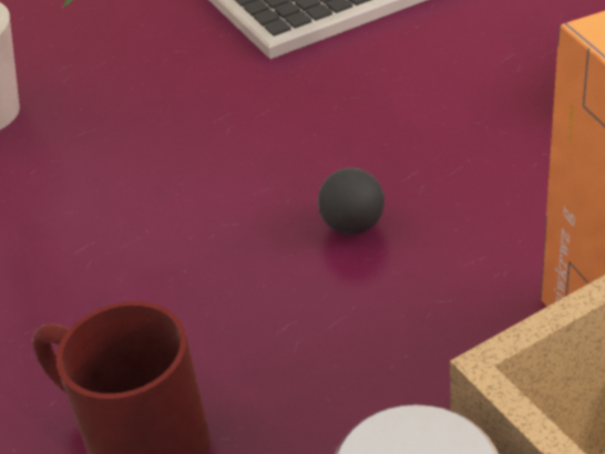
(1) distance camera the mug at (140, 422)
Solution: 546 millimetres
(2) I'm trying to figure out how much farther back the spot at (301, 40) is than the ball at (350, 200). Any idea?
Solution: 196 millimetres
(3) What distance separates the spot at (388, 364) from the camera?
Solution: 636 millimetres
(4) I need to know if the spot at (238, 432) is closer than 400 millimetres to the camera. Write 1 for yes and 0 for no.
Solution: 0
